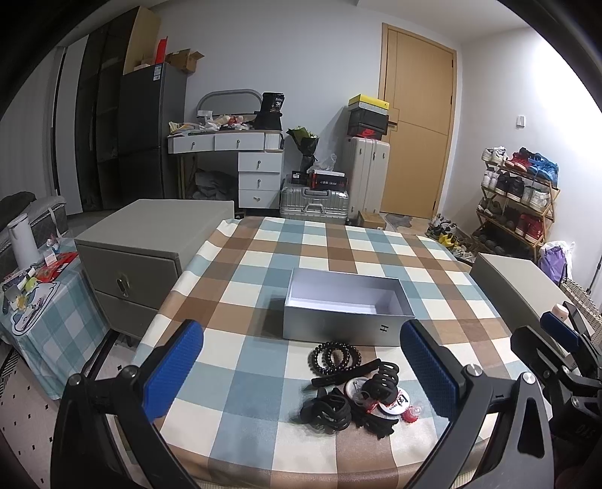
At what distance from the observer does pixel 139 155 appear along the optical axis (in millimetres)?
1497

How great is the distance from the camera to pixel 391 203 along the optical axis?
2311 mm

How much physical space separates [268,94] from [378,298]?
5.590 feet

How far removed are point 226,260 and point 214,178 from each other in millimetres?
1684

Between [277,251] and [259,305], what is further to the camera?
[277,251]

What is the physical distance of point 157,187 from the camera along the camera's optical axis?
5.420 feet

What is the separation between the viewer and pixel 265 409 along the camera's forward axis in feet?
0.720

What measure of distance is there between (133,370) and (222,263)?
434mm

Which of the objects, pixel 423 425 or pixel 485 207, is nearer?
pixel 423 425

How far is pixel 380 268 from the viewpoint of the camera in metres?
0.515

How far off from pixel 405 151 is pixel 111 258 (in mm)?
2461

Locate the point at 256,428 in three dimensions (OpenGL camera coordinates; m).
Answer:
(-0.049, -0.185, -0.197)

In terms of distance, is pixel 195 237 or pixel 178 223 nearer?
pixel 195 237

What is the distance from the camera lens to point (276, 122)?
1.573 m

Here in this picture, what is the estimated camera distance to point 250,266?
0.481m

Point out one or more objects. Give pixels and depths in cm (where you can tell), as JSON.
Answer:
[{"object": "black bead bracelet", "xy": [335, 357]}, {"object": "open grey box", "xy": [344, 314], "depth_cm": 28.8}, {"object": "checked cloth", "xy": [339, 245], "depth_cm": 60.2}]

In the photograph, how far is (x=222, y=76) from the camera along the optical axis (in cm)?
160.6

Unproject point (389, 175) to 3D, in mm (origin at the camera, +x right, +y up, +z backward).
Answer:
(904, 838, -2161)
